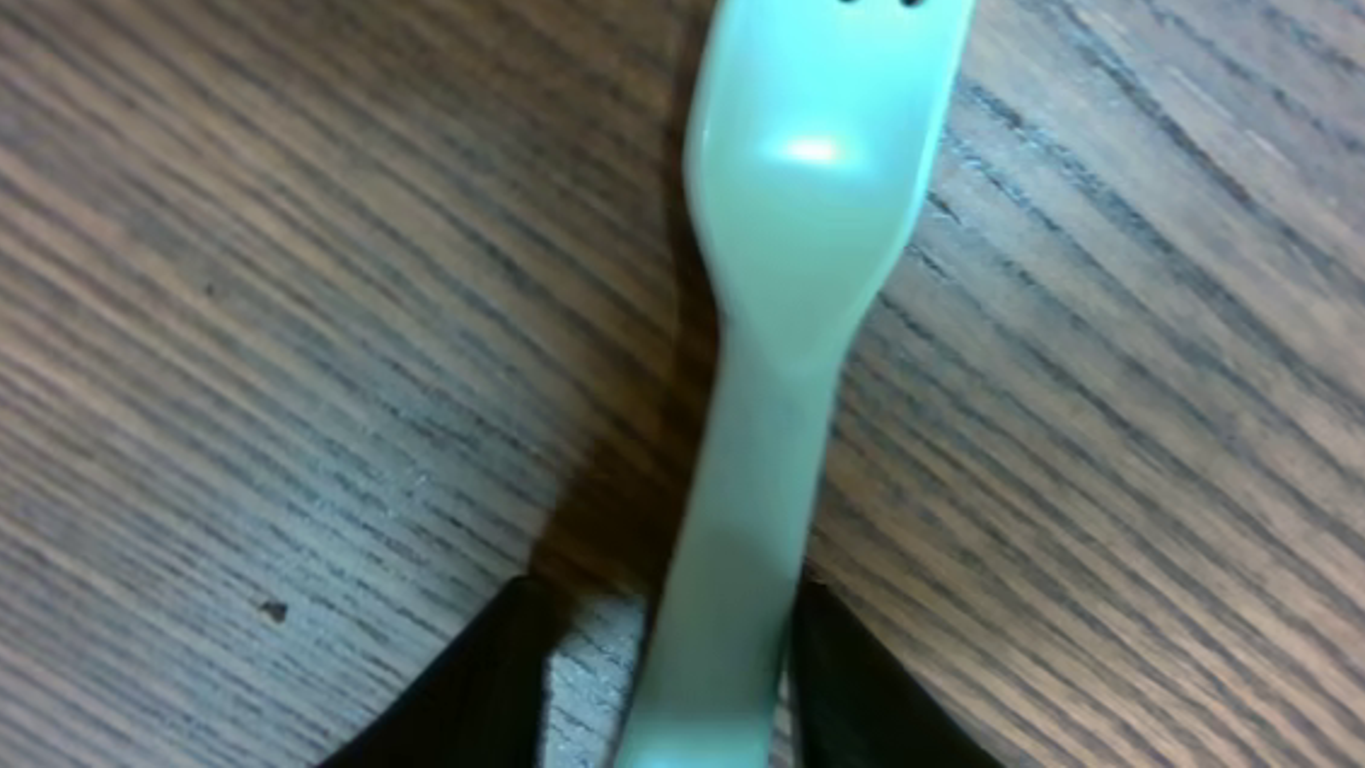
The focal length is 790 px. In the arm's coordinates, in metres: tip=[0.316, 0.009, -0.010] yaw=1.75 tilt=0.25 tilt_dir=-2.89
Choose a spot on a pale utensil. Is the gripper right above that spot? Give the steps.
Pale utensil: pixel (829, 66)
Going straight down, the gripper lands at: (667, 613)
Error right in the image: about 0.016 m
Error up in the image: about 0.063 m
Image right, in the arm's axes = (cos(yaw), sin(yaw)) = (cos(1.75), sin(1.75)) = (-0.178, 0.984)
Image up, in the arm's axes = (-sin(yaw), cos(yaw)) = (-0.984, -0.178)
Move = error right * image right + error up * image up = 0.016 * (-0.178, 0.984) + 0.063 * (-0.984, -0.178) = (-0.065, 0.005) m
New position = tip + move = (0.316, 0.009) + (-0.065, 0.005) = (0.251, 0.014) m
Distance to move = sqrt((-0.065)^2 + 0.005^2) = 0.065 m
Lined up (within 0.02 m)? 0.065 >= 0.02, so no
